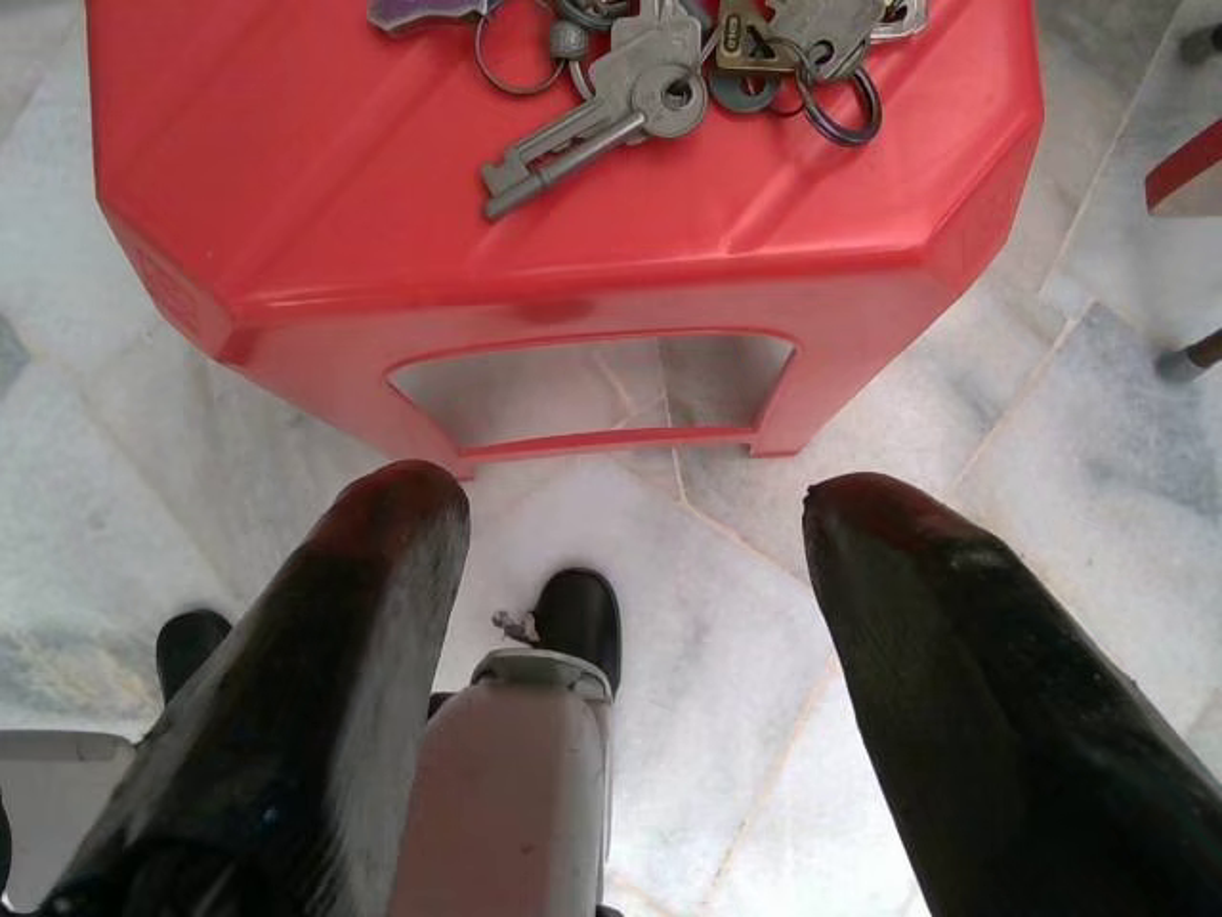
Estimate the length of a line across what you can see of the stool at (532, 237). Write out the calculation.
Real size ≈ 25.3 cm
Edges: (117, 237), (1005, 237)
Size in the image = 1005 - 117 = 888 px
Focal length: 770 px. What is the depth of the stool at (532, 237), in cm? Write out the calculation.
Depth = focal length * real size / size in the image = 770 * 25.3 / 888 = 21.9 cm
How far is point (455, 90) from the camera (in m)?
0.202
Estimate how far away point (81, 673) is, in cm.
65.1
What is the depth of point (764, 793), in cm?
62.5
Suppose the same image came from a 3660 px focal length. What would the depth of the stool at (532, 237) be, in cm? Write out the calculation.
Depth = focal length * real size / size in the image = 3660 * 25.3 / 888 = 104.3 cm
